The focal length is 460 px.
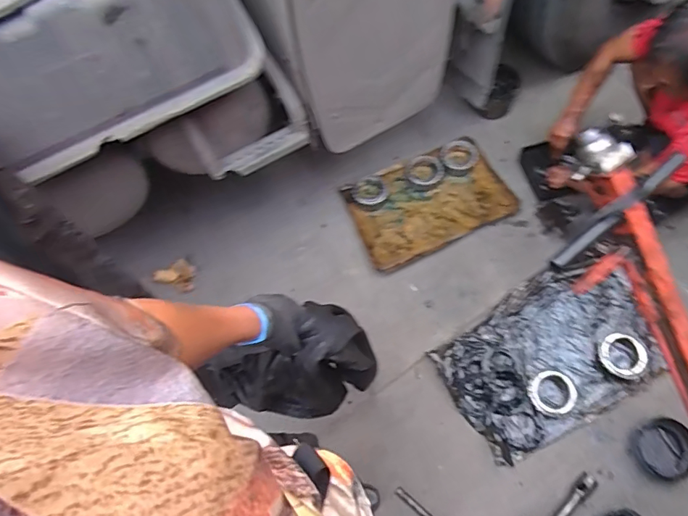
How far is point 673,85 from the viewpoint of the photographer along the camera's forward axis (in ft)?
3.461

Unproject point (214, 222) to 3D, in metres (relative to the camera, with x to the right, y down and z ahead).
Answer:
(-0.464, -0.127, 1.720)

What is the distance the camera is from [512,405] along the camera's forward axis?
1.311 meters

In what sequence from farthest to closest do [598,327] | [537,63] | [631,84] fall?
1. [537,63]
2. [631,84]
3. [598,327]

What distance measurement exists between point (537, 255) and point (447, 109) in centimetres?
64.0

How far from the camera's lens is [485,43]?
1317 millimetres

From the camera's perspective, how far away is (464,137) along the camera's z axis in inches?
67.64

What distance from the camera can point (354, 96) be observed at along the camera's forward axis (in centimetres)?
119.6

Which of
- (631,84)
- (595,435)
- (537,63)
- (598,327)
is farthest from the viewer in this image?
(537,63)

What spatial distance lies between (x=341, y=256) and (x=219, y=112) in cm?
67.4

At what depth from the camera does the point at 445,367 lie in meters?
1.390

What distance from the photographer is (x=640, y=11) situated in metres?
1.548

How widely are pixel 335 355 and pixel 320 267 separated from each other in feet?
2.879

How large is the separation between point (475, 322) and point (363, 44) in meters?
0.885

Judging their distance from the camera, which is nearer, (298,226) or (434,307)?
(434,307)

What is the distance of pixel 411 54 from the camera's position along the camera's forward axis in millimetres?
1153

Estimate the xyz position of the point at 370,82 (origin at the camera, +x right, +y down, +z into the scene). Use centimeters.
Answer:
(7.2, -45.1, 117.7)

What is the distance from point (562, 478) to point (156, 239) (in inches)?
59.64

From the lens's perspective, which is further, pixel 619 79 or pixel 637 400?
pixel 619 79

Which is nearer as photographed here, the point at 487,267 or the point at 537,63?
the point at 487,267

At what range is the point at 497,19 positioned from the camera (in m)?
1.217

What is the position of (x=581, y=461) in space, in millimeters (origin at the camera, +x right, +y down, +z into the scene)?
(664, 568, 1222)

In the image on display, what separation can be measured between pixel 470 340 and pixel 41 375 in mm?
1343
